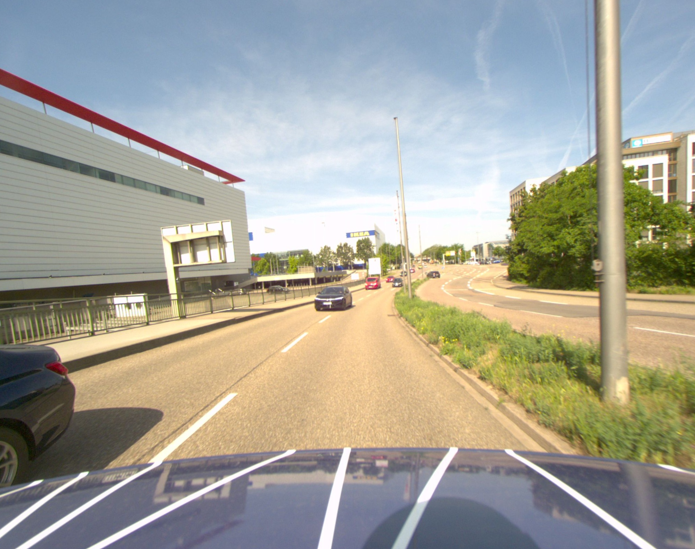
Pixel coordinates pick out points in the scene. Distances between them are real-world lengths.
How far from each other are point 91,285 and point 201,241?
43695mm

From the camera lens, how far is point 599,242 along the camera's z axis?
3.02m

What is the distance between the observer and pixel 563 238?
27.9 m

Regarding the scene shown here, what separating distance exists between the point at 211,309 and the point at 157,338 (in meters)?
8.02

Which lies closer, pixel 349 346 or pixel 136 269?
pixel 349 346

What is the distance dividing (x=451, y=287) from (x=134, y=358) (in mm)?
42481

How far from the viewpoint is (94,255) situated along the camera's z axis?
46404 mm

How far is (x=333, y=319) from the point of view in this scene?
602 inches

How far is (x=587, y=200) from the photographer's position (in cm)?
2706

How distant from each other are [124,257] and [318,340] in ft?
179

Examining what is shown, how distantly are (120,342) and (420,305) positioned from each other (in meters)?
12.1

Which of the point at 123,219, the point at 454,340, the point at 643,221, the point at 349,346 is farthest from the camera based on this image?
the point at 123,219

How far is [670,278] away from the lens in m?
18.9

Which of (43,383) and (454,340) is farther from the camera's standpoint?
(454,340)

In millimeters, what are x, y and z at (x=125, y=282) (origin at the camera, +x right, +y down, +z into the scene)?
(-36295, 1446, 51564)

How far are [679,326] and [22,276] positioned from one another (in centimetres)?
5647

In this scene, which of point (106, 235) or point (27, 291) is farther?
point (106, 235)

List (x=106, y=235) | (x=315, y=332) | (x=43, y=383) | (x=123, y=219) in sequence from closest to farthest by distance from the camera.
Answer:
(x=43, y=383)
(x=315, y=332)
(x=106, y=235)
(x=123, y=219)

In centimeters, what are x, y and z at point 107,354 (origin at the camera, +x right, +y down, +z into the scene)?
(-551, 184, 713)

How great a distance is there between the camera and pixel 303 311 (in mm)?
20681

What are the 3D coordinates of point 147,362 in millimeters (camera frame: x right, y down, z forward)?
(-4695, 2069, 7300)

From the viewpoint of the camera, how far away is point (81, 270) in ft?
146

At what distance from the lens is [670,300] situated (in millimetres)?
15913
